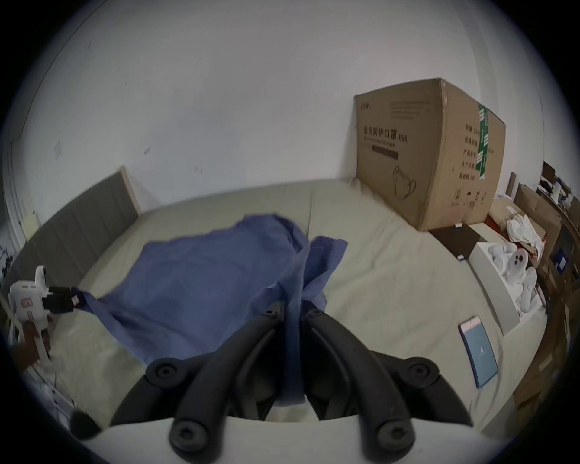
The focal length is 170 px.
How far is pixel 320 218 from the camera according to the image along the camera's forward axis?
0.582 meters

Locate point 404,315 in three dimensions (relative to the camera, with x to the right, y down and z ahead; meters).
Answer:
(0.225, 0.162, 0.261)

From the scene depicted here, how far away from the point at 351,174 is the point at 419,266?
2.454ft

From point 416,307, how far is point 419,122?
521mm

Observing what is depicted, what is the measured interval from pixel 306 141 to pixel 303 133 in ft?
0.147

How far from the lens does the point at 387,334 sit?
0.239 m

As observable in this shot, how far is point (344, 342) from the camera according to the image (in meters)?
0.062

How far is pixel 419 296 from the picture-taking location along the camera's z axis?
0.941 ft

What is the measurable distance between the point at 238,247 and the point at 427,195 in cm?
58.1

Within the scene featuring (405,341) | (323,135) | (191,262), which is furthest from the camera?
(323,135)

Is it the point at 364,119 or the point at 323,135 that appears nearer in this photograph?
the point at 364,119

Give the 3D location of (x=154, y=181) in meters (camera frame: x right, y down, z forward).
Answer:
(-0.877, -0.330, 0.856)

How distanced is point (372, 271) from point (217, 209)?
676mm

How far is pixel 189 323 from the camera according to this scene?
10.39 inches

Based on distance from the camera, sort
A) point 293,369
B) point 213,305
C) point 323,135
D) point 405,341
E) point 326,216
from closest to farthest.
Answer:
point 293,369
point 405,341
point 213,305
point 326,216
point 323,135

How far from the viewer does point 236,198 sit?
835 mm

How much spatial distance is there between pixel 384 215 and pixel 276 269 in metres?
0.451

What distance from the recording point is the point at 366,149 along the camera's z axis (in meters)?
0.758

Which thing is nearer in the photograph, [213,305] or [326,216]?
[213,305]

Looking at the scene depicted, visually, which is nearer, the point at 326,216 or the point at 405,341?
the point at 405,341

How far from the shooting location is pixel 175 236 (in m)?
0.582

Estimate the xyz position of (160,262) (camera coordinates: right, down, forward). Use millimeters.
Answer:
(-404, 95, 431)

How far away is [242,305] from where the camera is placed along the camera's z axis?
0.298m
